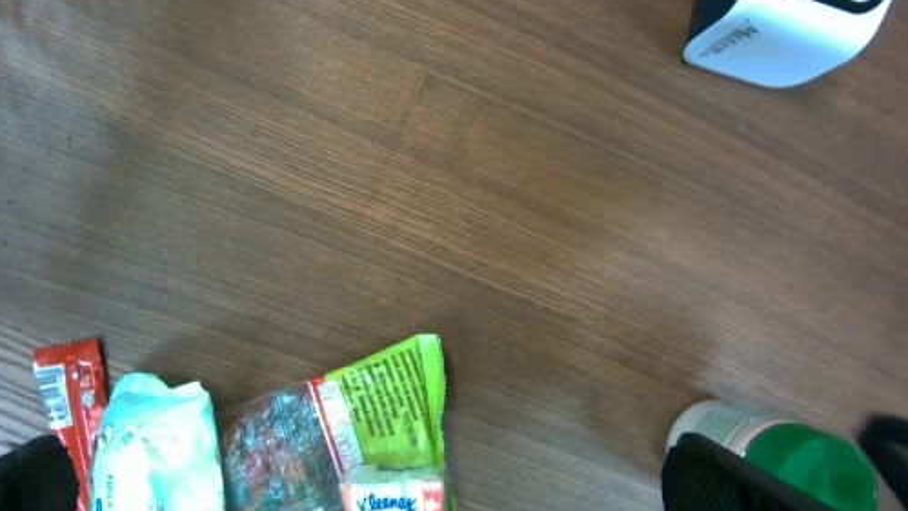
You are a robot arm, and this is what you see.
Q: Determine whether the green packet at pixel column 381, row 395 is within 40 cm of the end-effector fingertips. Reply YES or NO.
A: YES
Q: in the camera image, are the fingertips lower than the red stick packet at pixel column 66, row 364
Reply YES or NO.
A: YES
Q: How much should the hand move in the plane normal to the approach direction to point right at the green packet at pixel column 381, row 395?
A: 0.5 cm right / 13.2 cm down
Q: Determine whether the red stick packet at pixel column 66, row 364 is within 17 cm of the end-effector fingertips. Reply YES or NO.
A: NO
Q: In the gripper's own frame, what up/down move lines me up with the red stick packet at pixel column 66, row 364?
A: 11.5 cm down
